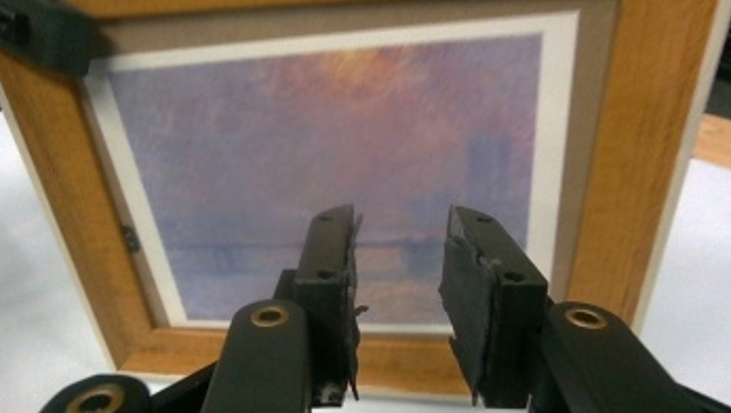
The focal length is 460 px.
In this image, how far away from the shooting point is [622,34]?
136 mm

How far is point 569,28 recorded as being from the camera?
0.14 meters

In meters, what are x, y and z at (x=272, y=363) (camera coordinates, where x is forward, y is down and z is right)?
(0.060, 0.021, -0.013)

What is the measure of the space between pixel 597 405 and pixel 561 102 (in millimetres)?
117

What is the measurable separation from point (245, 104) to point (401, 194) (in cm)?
6.5

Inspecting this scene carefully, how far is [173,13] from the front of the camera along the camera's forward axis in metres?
0.15

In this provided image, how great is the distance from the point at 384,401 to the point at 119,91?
0.582 ft

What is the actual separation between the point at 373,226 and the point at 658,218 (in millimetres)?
97

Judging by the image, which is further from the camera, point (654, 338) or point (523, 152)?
point (654, 338)

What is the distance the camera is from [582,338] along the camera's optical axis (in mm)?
65

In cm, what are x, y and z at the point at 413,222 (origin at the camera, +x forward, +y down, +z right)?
(17.6, 0.6, 1.8)

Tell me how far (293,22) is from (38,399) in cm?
23.9

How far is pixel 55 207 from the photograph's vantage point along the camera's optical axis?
0.18 m

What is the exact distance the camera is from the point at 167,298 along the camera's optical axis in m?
0.21

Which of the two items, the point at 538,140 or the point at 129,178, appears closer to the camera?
the point at 538,140

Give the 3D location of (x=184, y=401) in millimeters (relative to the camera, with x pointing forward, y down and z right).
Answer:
(64, 28, -26)

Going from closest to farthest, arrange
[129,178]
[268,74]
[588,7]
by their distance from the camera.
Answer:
[588,7], [268,74], [129,178]

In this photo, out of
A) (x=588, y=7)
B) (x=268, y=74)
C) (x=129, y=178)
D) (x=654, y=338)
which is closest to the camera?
(x=588, y=7)

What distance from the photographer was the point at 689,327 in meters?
0.23

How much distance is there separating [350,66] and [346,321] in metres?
0.10

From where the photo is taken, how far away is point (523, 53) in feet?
0.47

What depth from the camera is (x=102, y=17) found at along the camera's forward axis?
156 mm

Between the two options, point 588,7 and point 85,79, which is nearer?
point 588,7
